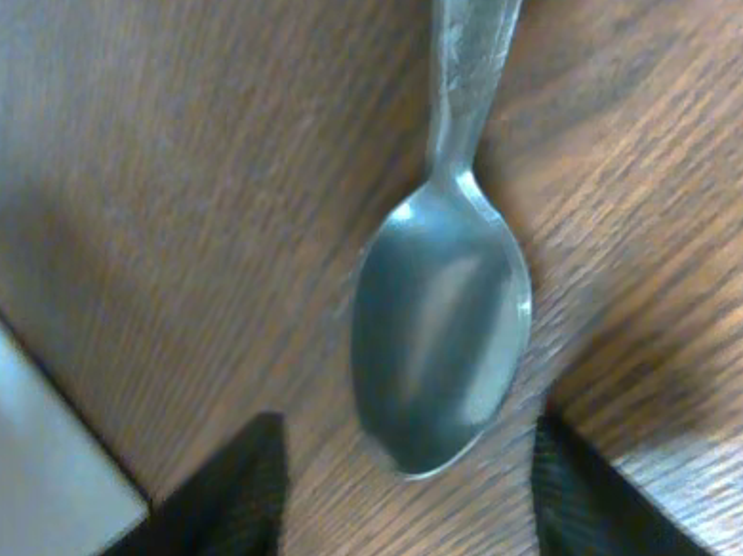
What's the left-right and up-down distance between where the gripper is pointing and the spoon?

right: 0.006 m; up: 0.024 m

